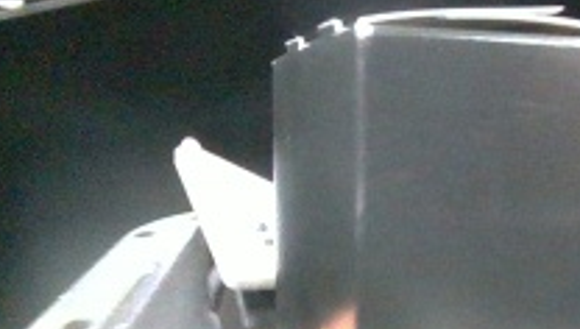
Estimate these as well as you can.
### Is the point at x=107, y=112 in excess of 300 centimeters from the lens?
nope

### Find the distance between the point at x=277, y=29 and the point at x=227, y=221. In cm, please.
106.4

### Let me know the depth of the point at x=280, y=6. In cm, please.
121.2

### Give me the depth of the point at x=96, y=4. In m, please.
1.197

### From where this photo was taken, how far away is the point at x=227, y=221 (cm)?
19.6

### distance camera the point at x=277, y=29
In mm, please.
1222

